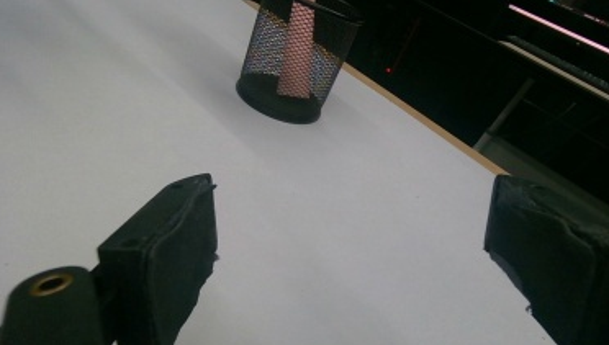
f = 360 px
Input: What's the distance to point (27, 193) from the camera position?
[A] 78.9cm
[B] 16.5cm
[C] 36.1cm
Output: B
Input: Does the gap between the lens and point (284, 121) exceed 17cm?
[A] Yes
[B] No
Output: A
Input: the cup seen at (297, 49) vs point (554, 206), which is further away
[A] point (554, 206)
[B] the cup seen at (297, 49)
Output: B
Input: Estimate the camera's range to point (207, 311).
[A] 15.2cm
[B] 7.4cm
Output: A
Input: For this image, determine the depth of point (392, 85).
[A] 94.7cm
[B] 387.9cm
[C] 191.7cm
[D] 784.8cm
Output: C
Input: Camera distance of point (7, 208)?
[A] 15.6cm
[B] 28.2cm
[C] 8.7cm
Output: A
